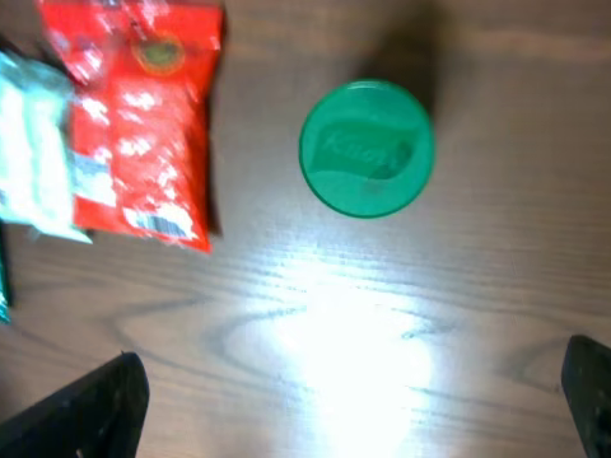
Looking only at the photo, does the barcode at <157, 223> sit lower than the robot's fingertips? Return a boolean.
False.

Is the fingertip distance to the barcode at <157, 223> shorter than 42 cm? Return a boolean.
True

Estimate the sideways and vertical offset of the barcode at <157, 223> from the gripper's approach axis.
Left by 13.1 cm, then down by 4.5 cm.

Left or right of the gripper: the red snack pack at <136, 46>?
Left.

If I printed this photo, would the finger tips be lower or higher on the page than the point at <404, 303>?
Lower.

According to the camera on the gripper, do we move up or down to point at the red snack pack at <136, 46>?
Up.

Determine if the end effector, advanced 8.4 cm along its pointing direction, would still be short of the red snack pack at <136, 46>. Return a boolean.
True

